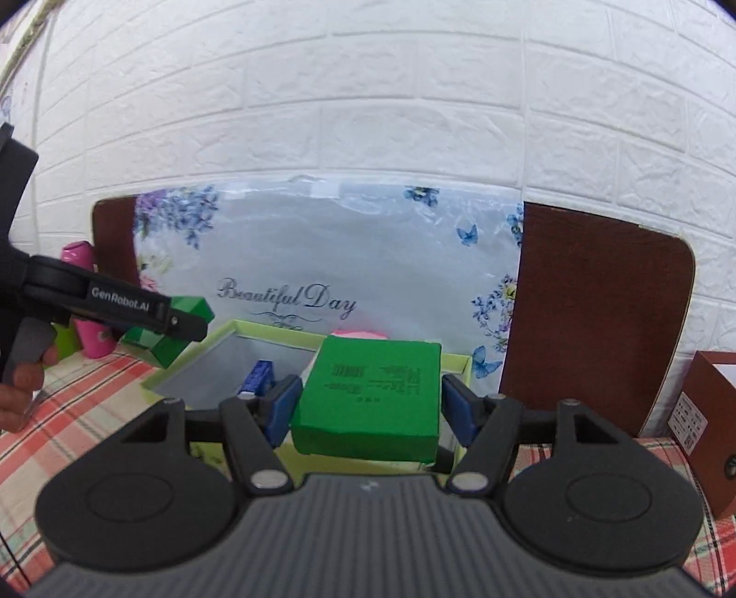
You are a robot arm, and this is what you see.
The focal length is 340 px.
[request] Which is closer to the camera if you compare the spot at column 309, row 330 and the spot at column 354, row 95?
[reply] the spot at column 354, row 95
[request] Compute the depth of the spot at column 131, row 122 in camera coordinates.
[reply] 38 cm
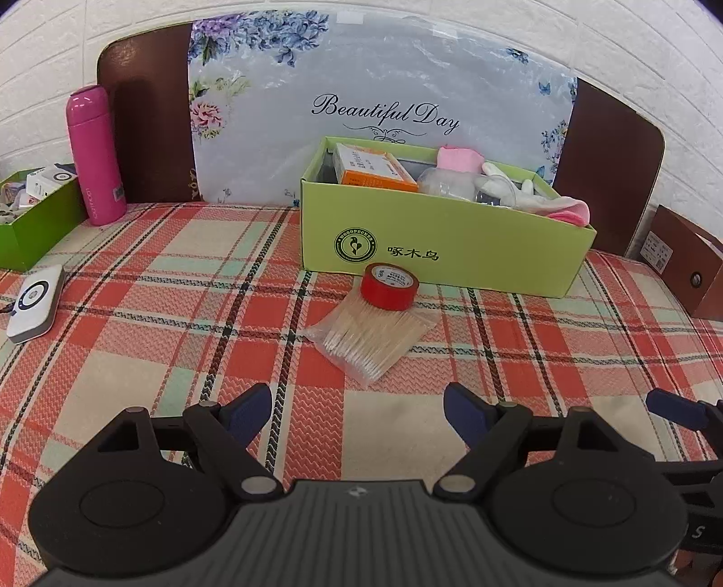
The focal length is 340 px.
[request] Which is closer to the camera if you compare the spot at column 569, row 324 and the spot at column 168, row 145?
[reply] the spot at column 569, row 324
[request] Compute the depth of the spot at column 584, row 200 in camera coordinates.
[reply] 40 cm
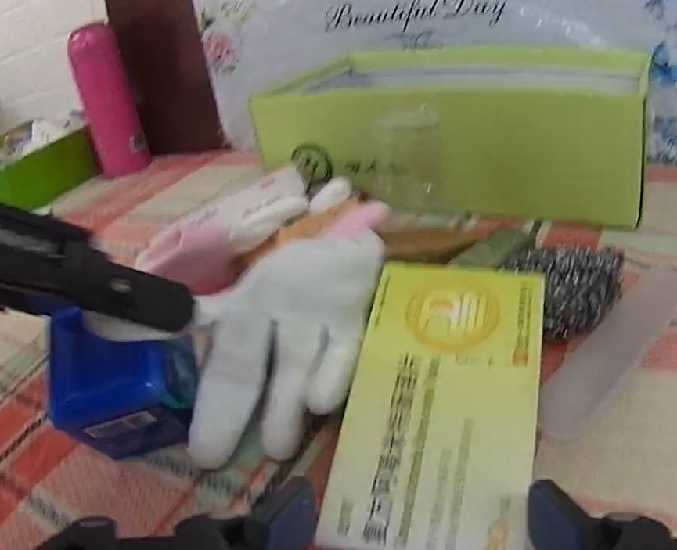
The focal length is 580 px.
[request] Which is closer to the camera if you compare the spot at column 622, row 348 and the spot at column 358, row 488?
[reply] the spot at column 358, row 488
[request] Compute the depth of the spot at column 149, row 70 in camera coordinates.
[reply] 67 cm
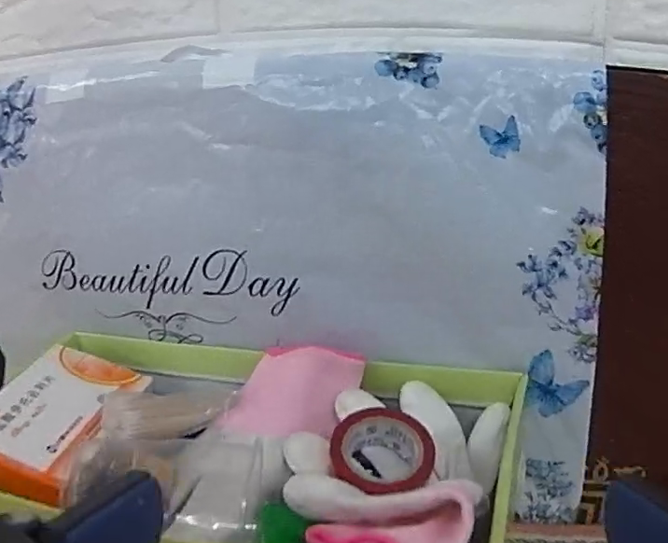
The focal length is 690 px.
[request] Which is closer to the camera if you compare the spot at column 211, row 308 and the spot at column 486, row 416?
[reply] the spot at column 486, row 416
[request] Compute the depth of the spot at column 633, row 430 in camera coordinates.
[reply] 34 cm
